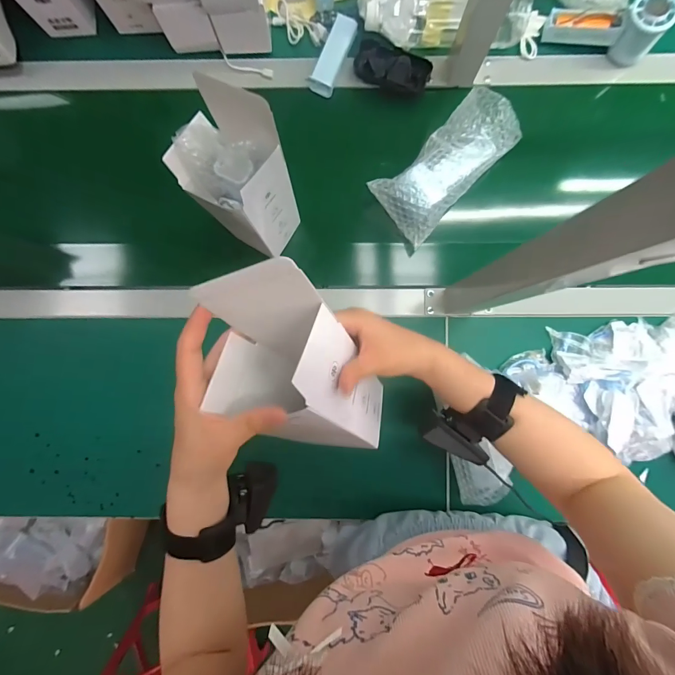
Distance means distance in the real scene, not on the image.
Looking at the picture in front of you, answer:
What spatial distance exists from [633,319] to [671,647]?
47.4 centimetres

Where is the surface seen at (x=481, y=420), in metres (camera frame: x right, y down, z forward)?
(0.131, 0.076, 0.317)

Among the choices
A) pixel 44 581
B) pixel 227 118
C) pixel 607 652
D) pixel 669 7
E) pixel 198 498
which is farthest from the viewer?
pixel 44 581

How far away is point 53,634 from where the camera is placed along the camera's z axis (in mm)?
1264

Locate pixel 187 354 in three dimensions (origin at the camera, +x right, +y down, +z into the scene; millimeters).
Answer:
(-99, 11, 229)

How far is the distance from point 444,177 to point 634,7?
33.2cm

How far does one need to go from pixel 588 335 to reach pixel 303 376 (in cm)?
47.4

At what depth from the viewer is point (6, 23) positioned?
1.642ft

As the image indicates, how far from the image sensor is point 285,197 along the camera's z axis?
42.0cm

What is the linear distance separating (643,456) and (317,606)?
510mm

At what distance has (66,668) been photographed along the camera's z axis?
1.24 meters

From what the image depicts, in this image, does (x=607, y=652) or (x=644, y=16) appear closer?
(x=607, y=652)

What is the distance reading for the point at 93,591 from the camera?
36.13 inches

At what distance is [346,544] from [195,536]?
25.8 cm

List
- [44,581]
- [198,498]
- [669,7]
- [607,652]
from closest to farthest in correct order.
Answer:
[607,652], [198,498], [669,7], [44,581]

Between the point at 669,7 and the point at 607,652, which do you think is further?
the point at 669,7

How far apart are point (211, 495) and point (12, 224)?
1235 millimetres

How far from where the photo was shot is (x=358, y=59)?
50.4 cm

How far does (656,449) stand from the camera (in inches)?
18.65

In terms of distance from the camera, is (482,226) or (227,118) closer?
(227,118)

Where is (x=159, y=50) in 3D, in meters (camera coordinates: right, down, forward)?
(-0.294, -0.473, 0.570)

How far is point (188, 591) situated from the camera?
1.001 ft

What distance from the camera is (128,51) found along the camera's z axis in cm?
57.0
